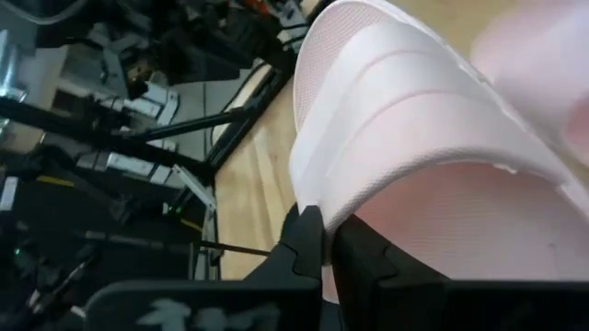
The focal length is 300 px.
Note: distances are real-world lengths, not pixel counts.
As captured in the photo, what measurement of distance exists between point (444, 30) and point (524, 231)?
33.4 cm

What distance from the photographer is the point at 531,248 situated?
128 mm

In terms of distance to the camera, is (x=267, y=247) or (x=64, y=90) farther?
(x=64, y=90)

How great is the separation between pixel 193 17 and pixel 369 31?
272mm

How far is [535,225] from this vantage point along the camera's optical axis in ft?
0.410

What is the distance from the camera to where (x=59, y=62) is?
4347 mm

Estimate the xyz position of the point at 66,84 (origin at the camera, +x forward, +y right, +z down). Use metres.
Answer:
(4.323, -3.361, -1.223)

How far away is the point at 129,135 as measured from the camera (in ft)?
2.166

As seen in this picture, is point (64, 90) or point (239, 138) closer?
point (239, 138)

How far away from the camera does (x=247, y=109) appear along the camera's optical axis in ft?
2.235

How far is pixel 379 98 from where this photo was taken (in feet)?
0.342

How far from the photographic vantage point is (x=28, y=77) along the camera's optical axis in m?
4.205

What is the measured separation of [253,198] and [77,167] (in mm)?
523

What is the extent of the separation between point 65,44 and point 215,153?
19.87 inches

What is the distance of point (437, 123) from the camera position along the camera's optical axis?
0.087m

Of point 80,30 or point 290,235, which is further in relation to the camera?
point 80,30

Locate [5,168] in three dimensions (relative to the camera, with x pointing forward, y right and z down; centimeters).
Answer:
(68.7, -67.7, 0.4)

